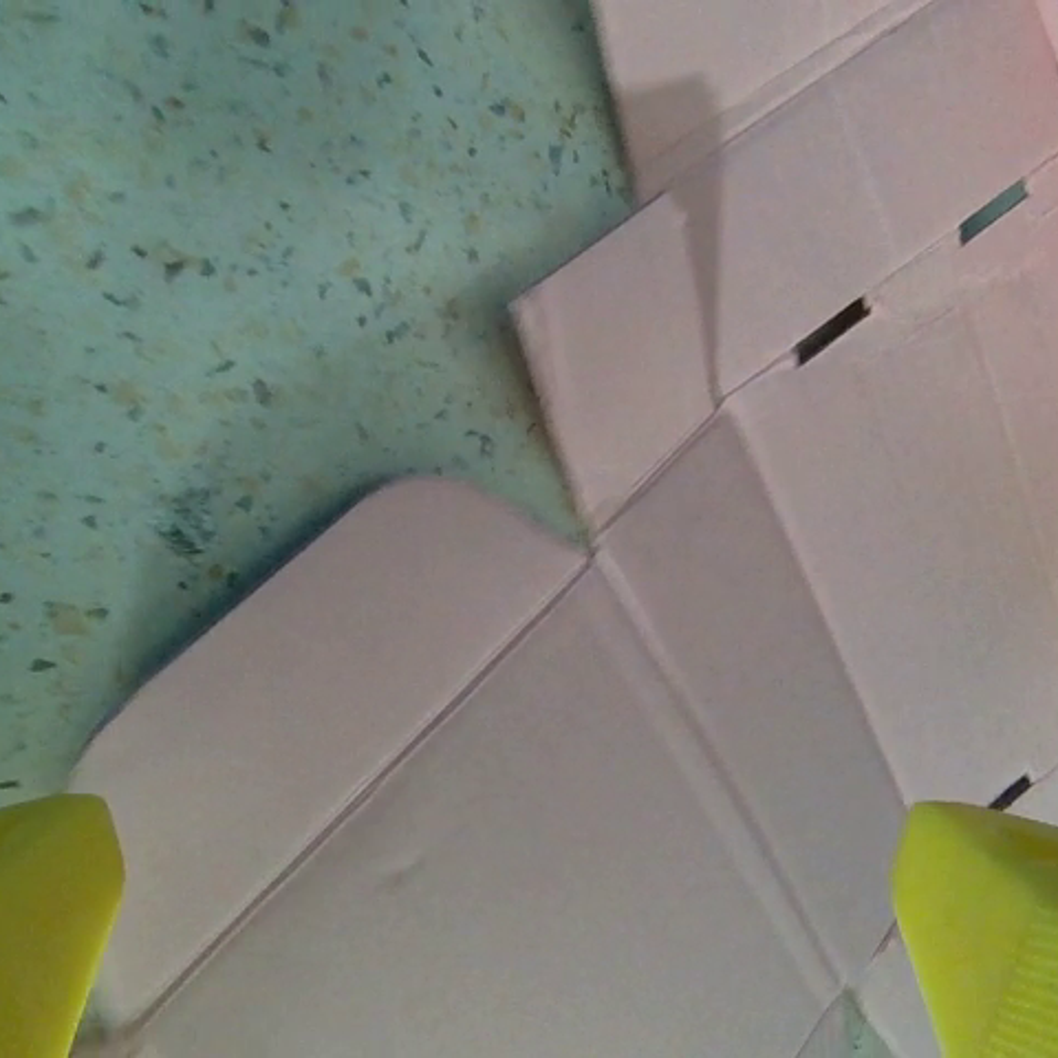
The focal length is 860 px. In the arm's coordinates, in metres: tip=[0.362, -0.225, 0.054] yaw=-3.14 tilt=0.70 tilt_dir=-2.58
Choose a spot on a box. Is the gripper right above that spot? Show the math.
Box: at (488, 787)
Where the gripper would land: (341, 731)
Error right in the picture ≈ 0.026 m
Error up in the picture ≈ -0.015 m
Picture right, in the arm's axes = (cos(yaw), sin(yaw)) = (cos(-3.14), sin(-3.14)) = (-1.000, -0.002)
Picture up, in the arm's axes = (-sin(yaw), cos(yaw)) = (0.002, -1.000)
Move = error right × picture right + error up × picture up = 0.026 × (-1.000, -0.002) + (-0.015) × (0.002, -1.000) = (-0.026, 0.015) m
Goal = tip + move = (0.362, -0.225) + (-0.026, 0.015) = (0.336, -0.210) m
Length of the move = √((-0.026)² + 0.015²) = 0.030 m
Lined up (within 0.02 m)? 0.030 ≥ 0.02, so no
